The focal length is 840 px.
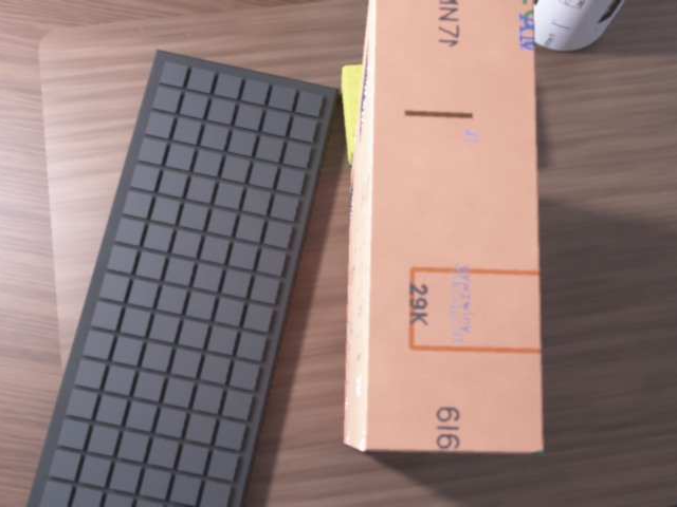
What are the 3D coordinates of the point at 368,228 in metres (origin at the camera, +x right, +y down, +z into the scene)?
(0.011, -0.009, 0.293)

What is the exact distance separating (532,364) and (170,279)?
1.062ft

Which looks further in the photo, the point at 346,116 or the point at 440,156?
the point at 346,116

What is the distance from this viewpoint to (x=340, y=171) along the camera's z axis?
1.936 feet

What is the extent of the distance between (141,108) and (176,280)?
4.88 inches

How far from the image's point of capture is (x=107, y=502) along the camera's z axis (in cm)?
52.5

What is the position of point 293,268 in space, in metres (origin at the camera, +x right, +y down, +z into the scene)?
(-0.030, 0.010, 0.561)

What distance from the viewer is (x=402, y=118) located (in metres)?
0.301

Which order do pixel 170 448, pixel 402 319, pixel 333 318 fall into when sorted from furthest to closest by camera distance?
1. pixel 333 318
2. pixel 170 448
3. pixel 402 319

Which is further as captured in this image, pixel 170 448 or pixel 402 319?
pixel 170 448

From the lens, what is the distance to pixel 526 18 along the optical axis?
310 millimetres

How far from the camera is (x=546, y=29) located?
0.586 meters

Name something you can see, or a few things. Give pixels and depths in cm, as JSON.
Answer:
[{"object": "box", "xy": [445, 232], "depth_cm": 29.3}, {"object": "keyboard", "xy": [188, 292], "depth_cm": 55.6}]

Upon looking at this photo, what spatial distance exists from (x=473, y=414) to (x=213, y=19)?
0.423 m

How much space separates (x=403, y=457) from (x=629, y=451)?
0.151 m

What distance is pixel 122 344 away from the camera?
54.6 cm

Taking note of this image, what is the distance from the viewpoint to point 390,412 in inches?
11.00

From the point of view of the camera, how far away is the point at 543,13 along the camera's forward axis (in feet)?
1.877
